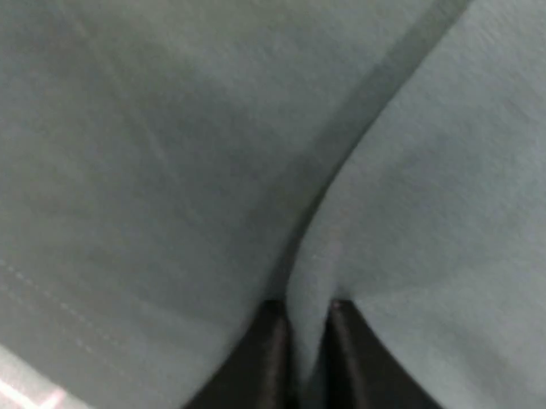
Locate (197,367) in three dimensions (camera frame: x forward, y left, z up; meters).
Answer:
(0.115, 0.017, -0.036)

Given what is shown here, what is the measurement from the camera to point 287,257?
0.11 metres

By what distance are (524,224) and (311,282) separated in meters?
0.05

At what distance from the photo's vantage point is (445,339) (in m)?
0.11

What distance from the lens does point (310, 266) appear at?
0.11 metres

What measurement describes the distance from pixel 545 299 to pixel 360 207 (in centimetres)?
4.5

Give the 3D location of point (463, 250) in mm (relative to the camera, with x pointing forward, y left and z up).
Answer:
(106, -40, -10)

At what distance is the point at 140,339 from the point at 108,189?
3.4cm

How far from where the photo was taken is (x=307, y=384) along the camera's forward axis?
0.11 m

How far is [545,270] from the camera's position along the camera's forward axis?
4.21 inches

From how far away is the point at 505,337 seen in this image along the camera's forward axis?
0.359ft

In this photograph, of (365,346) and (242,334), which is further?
(242,334)

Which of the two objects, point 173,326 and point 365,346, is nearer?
point 365,346

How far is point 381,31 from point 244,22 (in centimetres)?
2.5

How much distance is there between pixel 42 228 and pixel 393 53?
0.245 ft

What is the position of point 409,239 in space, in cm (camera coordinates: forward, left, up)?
(10.6, -2.8, -0.7)

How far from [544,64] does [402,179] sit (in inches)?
1.37

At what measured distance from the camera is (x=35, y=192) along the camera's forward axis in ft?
0.32

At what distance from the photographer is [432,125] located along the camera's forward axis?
0.10 m

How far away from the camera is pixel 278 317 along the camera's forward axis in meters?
0.10
